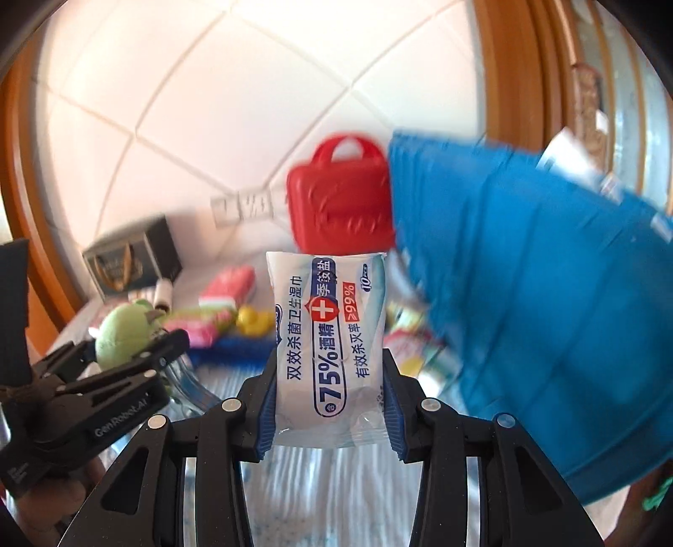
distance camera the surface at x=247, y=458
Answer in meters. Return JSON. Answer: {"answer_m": 0.06}
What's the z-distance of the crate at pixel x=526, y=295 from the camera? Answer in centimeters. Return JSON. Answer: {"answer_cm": 13}
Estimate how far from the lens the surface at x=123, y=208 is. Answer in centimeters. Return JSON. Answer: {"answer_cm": 56}
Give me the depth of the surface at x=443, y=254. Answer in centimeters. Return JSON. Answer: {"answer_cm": 27}
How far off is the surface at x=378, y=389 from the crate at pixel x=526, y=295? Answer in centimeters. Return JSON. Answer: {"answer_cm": 11}
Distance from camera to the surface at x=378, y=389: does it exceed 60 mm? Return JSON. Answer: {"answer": true}
